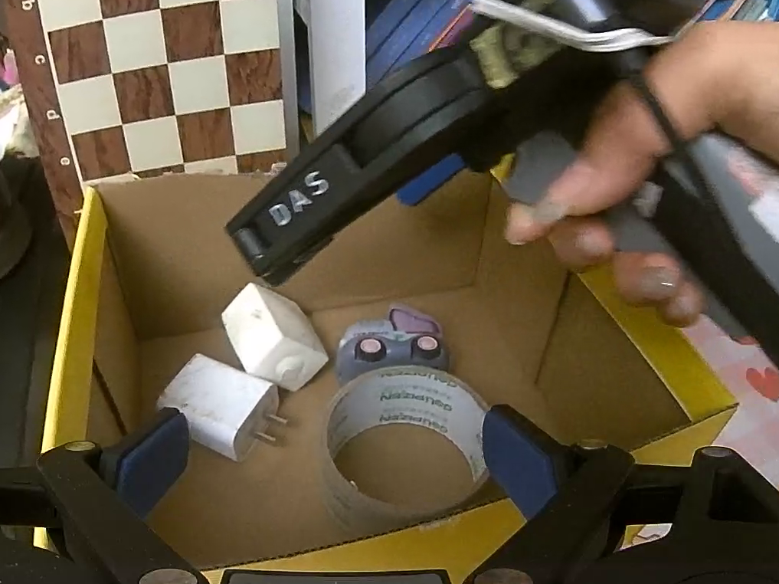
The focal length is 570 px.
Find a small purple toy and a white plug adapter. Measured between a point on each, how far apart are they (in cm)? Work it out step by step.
Small purple toy: pixel (393, 349), depth ~ 29.5 cm
White plug adapter: pixel (217, 414), depth ~ 27.9 cm
Gap in the image plane ~ 9.5 cm
Depth gap = 29.5 - 27.9 = 1.6 cm
Total distance = sqrt(gap in the image plane**2 + depth gap**2) = sqrt(9.5**2 + 1.6**2) = 9.6 cm
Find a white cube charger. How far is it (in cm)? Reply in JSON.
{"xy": [272, 334], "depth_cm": 29.8}
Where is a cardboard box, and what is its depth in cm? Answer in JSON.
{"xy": [73, 332], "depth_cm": 20.6}
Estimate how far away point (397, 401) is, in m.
0.293
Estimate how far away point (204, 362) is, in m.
0.306
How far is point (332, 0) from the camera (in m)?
0.364
